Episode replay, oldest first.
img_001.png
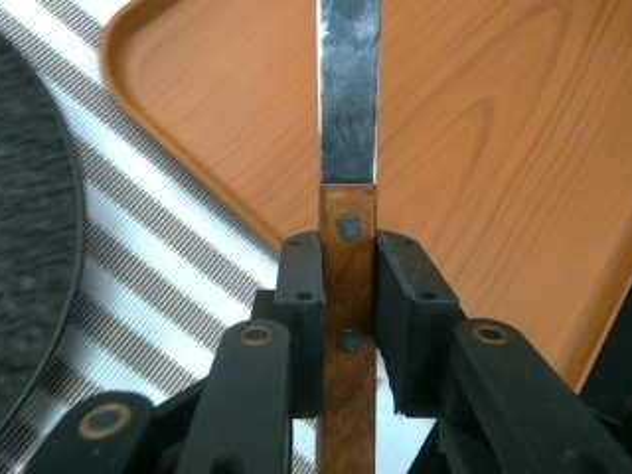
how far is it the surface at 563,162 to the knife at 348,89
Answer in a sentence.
As the crow flies, the surface at 563,162 to the knife at 348,89 is 0.216 m.
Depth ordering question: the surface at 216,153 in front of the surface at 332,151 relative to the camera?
nope
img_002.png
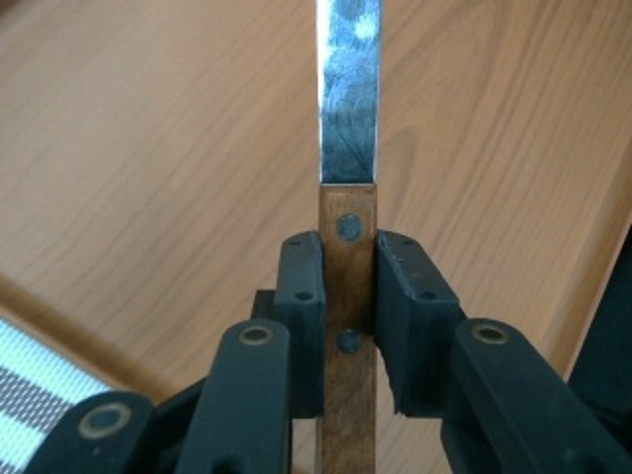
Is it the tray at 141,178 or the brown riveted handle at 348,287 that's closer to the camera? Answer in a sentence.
The tray at 141,178 and the brown riveted handle at 348,287 differ in depth, and the closer of them is the brown riveted handle.
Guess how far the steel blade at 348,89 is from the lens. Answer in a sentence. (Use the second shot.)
From where the picture was taken, the steel blade at 348,89 is about 0.087 m away.
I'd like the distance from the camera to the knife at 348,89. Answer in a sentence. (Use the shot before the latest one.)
The knife at 348,89 lies at roughly 0.087 m from the camera.
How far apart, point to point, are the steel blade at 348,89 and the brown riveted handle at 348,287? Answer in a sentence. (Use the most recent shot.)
A string stretched from the steel blade at 348,89 to the brown riveted handle at 348,287 would measure 0.041 m.
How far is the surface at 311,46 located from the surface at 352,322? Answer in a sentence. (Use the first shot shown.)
Measured point to point, the surface at 311,46 and the surface at 352,322 are 0.172 m apart.
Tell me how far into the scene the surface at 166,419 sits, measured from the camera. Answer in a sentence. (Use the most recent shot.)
In camera coordinates, the surface at 166,419 has a depth of 0.060 m.
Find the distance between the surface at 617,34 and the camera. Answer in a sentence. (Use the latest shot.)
The camera sees the surface at 617,34 at a depth of 0.255 m.
